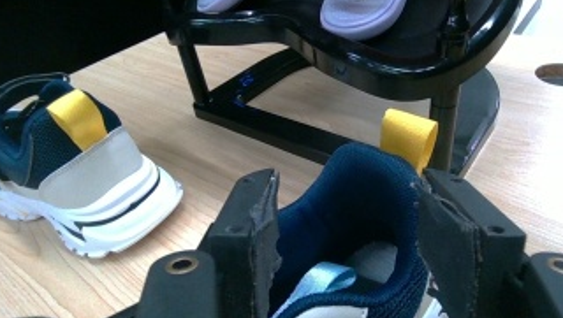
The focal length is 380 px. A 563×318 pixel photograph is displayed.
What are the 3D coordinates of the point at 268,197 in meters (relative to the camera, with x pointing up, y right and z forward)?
(-0.010, -0.003, 0.093)

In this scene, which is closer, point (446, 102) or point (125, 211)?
point (446, 102)

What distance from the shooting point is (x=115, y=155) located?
0.260 metres

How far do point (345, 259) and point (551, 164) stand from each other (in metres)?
0.192

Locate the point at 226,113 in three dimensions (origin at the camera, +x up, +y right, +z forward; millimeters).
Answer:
(44, -52, 378)

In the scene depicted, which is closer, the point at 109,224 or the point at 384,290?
the point at 384,290

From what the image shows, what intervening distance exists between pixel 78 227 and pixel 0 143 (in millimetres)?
73

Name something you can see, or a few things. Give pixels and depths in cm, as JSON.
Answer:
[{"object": "black shoe rack", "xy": [366, 50], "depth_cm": 21.9}]

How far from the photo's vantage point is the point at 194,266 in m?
0.070

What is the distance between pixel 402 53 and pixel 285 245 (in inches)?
4.92

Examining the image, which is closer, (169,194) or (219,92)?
(169,194)

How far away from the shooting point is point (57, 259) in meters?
0.280

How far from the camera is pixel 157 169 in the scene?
0.935 feet

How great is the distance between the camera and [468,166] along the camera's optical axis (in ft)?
0.899

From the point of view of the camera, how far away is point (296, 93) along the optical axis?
16.03 inches

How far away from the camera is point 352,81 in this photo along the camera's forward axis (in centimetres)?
22.5

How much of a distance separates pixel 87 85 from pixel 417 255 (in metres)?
0.494

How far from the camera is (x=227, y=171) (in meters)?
0.325
